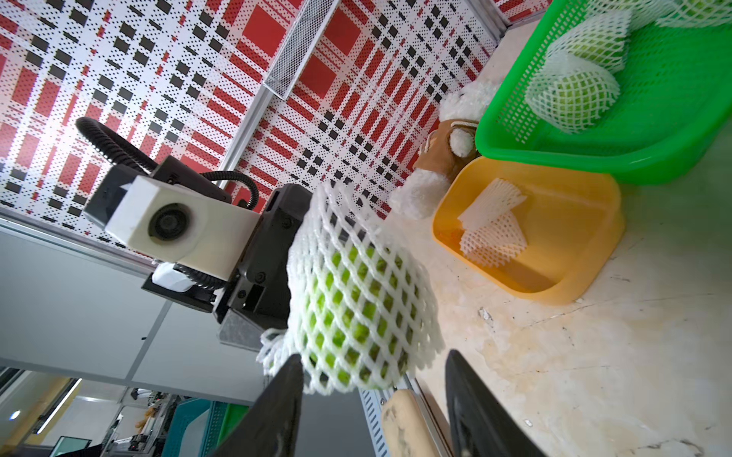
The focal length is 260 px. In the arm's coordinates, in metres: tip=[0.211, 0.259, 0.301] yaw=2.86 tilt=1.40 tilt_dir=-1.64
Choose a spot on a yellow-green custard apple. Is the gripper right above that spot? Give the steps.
Yellow-green custard apple: at (349, 313)
Where the gripper would land: below the picture
Gap right in the picture: about -0.009 m
Gap up in the picture: about 0.023 m
Picture right, in the arm's axes = (cos(yaw), sin(yaw)) = (cos(2.86), sin(2.86)) = (-0.961, 0.278)
Picture up, in the arm's axes = (-sin(yaw), cos(yaw)) = (-0.278, -0.961)
Move = gap right * picture right + gap up * picture up = -0.009 * (-0.961, 0.278) + 0.023 * (-0.278, -0.961) = (0.002, -0.025) m
Goal = tip + move = (0.211, 0.259) + (0.002, -0.025) = (0.213, 0.234) m
Distance to move = sqrt(0.002^2 + (-0.025)^2) = 0.025 m
Lined up (within 0.02 m)? 0.025 >= 0.02, so no
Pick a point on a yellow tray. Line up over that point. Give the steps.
Yellow tray: at (589, 277)
Where the gripper would land: below the picture
Gap right in the picture: about 0.060 m
Gap up in the picture: about 0.139 m
Picture right, in the arm's axes = (cos(yaw), sin(yaw)) = (cos(2.86), sin(2.86)) = (-0.961, 0.278)
Picture up, in the arm's axes = (-sin(yaw), cos(yaw)) = (-0.278, -0.961)
Move = gap right * picture right + gap up * picture up = 0.060 * (-0.961, 0.278) + 0.139 * (-0.278, -0.961) = (-0.096, -0.117) m
Goal = tip + move = (0.211, 0.259) + (-0.096, -0.117) = (0.115, 0.142) m
Distance to move = sqrt((-0.096)^2 + (-0.117)^2) = 0.151 m
Lined up to begin with (within 0.02 m)? 0.151 >= 0.02, so no
